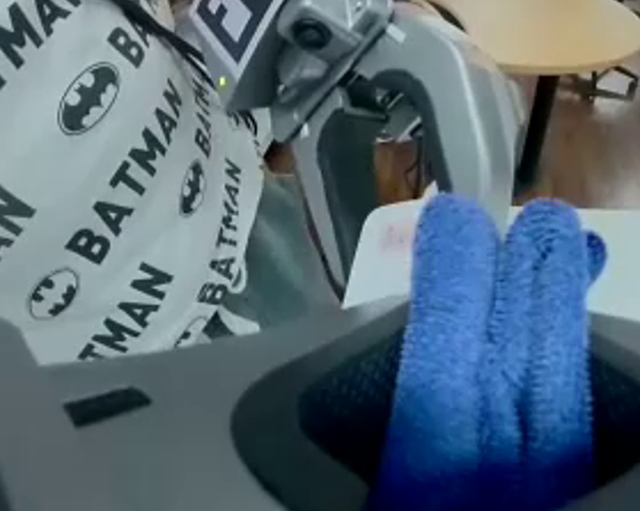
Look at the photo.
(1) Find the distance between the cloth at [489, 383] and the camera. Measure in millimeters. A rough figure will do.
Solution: 62 millimetres, roughly.
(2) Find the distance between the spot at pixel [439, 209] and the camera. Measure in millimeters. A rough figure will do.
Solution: 77 millimetres, roughly.
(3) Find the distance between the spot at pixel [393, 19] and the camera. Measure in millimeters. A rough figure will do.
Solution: 114 millimetres, roughly.
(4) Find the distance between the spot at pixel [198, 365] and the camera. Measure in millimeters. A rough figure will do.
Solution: 64 millimetres, roughly.
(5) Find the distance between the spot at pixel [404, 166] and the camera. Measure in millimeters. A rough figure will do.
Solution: 1381 millimetres, roughly.
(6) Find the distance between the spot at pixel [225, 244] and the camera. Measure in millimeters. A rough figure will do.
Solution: 324 millimetres, roughly.
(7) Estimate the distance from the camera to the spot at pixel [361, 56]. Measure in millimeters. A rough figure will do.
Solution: The camera is 127 millimetres from the spot at pixel [361, 56].
